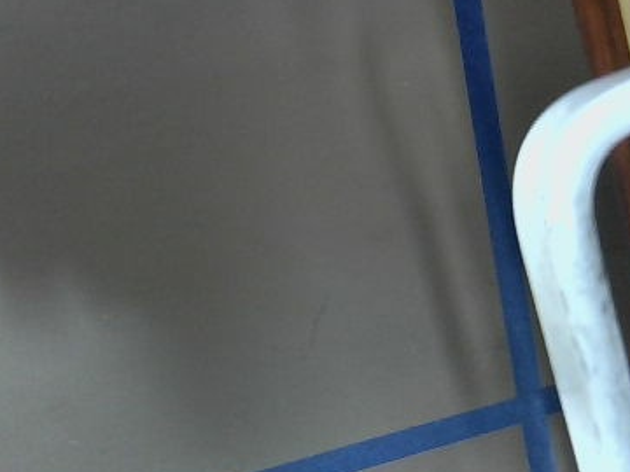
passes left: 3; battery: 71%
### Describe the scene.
A plain grey surface with soft shadows fills most of the view, crossed by two blue strips that meet near the bottom right. A curved white bar comes in from the right side, and a reddish-brown strip shows in the top right corner.

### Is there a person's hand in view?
No, there is no hand in view.

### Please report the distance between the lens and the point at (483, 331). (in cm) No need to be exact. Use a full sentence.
The distance between the lens and the point at (483, 331) is 29 cm.

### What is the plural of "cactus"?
Cacti or cactuses

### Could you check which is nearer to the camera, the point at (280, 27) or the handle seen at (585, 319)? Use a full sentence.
The nearer to the camera, of the point at (280, 27) and the handle seen at (585, 319), is the handle seen at (585, 319).

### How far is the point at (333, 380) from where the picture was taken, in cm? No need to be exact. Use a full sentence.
Looking through the camera, the point at (333, 380) is about 28 cm away.

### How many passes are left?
There are 3 passes left.

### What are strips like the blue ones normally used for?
Strips like these, which look like tape, are normally used to mark out lines or areas on a surface.

